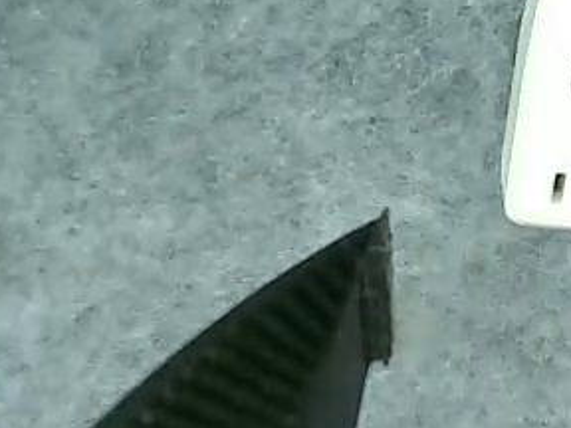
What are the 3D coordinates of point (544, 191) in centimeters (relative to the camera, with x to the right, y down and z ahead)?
(4.4, -0.4, 14.9)

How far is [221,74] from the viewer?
0.552ft

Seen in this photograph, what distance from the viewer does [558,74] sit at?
13.7 centimetres

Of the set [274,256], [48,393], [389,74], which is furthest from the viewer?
[48,393]

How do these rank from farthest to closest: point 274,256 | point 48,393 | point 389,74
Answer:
1. point 48,393
2. point 274,256
3. point 389,74

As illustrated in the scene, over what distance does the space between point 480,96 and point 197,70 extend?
0.174ft

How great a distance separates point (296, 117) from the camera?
17.1 cm

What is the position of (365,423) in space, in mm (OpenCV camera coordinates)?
(19, 49, 217)

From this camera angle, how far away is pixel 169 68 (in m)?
0.170

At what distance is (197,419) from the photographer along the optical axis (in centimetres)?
9.7

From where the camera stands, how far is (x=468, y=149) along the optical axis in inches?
6.66

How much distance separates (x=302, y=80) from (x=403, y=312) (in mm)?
59

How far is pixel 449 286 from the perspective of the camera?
0.622 feet

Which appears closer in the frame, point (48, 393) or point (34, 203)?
point (34, 203)

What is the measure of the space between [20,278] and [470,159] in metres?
0.102

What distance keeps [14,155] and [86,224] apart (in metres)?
0.020

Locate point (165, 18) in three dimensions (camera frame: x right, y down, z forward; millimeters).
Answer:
(-22, -35, 164)

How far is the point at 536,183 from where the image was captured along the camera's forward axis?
0.489 feet

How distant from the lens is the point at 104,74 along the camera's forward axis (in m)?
0.173

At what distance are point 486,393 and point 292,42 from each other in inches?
3.76

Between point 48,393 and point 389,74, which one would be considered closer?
point 389,74

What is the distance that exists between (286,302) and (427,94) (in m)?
0.064

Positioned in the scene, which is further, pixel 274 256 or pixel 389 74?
pixel 274 256
